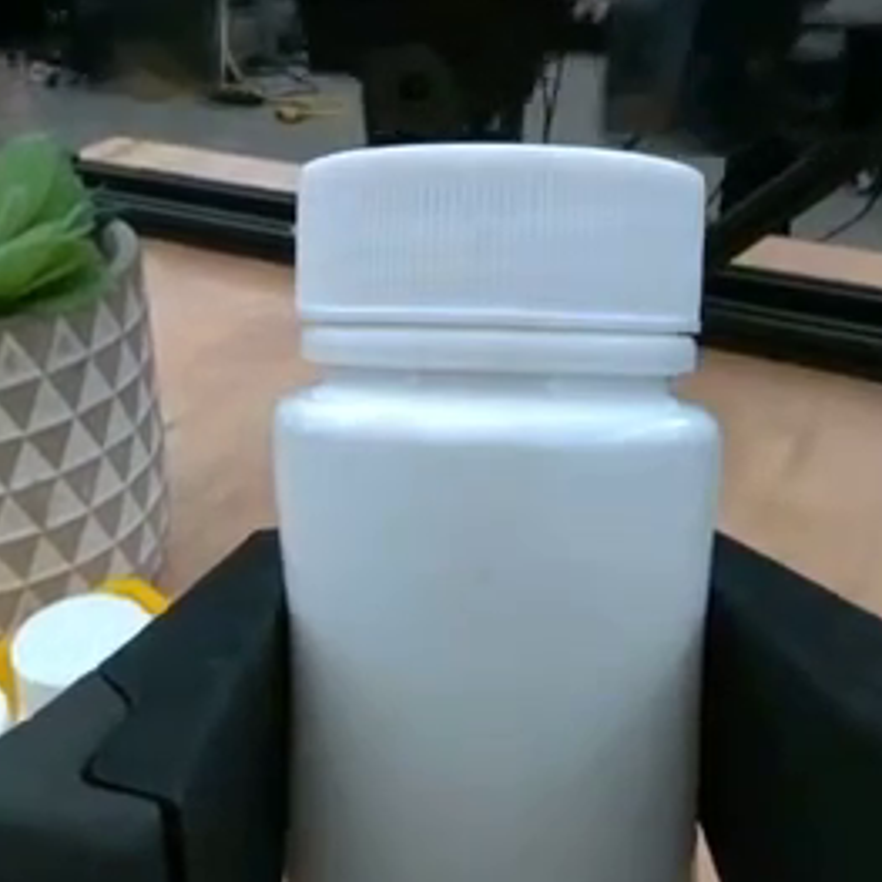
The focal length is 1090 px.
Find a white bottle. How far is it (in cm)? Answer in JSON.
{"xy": [494, 454], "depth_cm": 7.9}
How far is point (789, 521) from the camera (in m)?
0.433
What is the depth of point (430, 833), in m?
0.084
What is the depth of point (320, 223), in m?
0.087
